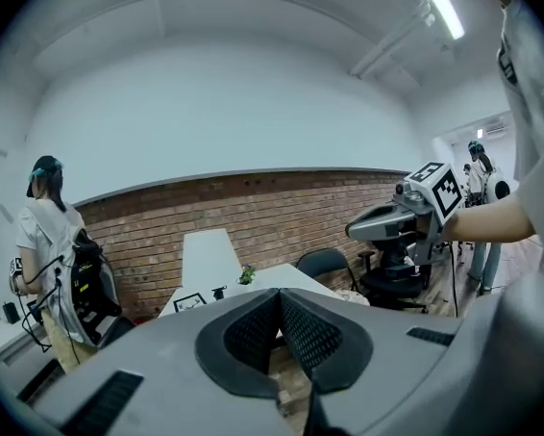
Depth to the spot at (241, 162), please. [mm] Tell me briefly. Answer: In camera coordinates, the spot at (241, 162) has a depth of 855 mm.
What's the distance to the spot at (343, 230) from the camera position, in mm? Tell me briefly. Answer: From the viewpoint of this photo, the spot at (343, 230) is 1256 mm away.
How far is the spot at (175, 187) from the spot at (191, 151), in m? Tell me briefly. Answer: Between the spot at (175, 187) and the spot at (191, 151), the distance is 0.270 m.
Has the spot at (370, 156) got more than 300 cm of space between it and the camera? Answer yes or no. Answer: no
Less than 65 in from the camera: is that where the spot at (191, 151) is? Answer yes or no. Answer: yes
